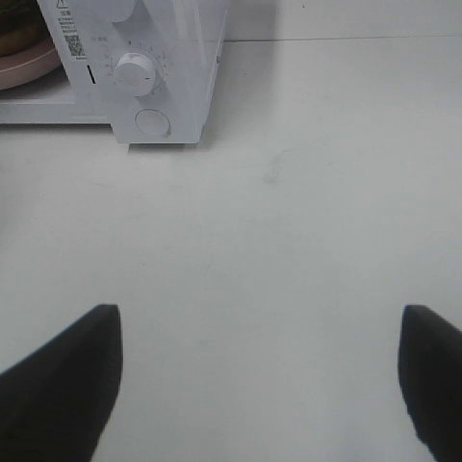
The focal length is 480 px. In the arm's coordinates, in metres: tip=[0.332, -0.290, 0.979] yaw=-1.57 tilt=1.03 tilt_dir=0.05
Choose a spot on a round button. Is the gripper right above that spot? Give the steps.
Round button: pixel (134, 71)
Where the gripper would land: below the image
Offset right in the image ≈ -0.123 m
Offset up in the image ≈ 0.327 m
Image right, in the arm's axes = (cos(yaw), sin(yaw)) = (cos(-1.57), sin(-1.57)) = (0.001, -1.000)
Image up, in the arm's axes = (-sin(yaw), cos(yaw)) = (1.000, 0.001)
Move = offset right * image right + offset up * image up = -0.123 * (0.001, -1.000) + 0.327 * (1.000, 0.001) = (0.327, 0.123) m
New position = tip + move = (0.332, -0.290) + (0.327, 0.123) = (0.659, -0.167) m
Length of the move = sqrt(0.327^2 + 0.123^2) = 0.349 m
Lined up (within 0.02 m)? 0.349 >= 0.02, so no
